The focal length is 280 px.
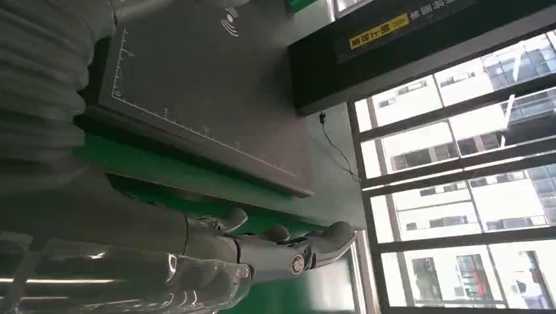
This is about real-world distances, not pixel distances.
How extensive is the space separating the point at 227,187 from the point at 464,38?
1.208ft

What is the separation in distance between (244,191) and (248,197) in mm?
10

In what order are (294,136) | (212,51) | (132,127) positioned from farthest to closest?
1. (294,136)
2. (212,51)
3. (132,127)

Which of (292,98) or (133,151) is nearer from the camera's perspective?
(133,151)

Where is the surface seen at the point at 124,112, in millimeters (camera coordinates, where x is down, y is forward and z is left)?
(-39, 234, 127)

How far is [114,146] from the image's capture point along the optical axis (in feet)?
0.83

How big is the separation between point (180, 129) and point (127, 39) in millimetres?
91

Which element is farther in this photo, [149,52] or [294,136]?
[294,136]

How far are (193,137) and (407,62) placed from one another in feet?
1.05

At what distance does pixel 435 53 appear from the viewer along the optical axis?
389 mm

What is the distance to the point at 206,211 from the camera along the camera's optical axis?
1.182 ft

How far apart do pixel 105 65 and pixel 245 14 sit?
29.2cm

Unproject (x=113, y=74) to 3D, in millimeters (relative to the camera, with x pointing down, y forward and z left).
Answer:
(-70, 232, 136)

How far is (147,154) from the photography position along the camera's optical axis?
0.28 m

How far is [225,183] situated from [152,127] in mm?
132

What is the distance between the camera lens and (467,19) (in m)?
0.37

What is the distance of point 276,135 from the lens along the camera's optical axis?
0.45 m

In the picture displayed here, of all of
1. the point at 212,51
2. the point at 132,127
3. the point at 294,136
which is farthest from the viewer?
the point at 294,136

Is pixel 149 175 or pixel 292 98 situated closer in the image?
pixel 149 175

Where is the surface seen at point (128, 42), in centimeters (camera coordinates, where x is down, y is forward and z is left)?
(-10.3, 24.9, 13.3)

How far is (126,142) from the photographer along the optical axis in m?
0.26

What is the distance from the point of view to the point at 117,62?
23.7cm

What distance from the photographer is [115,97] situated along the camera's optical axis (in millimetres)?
229
